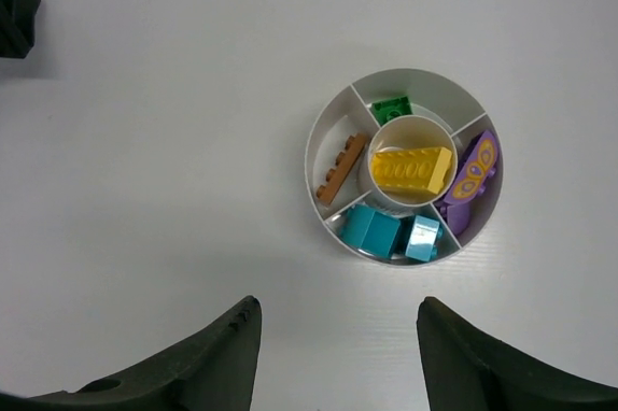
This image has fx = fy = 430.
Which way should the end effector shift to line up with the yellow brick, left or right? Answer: right
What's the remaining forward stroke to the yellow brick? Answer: approx. 154 mm
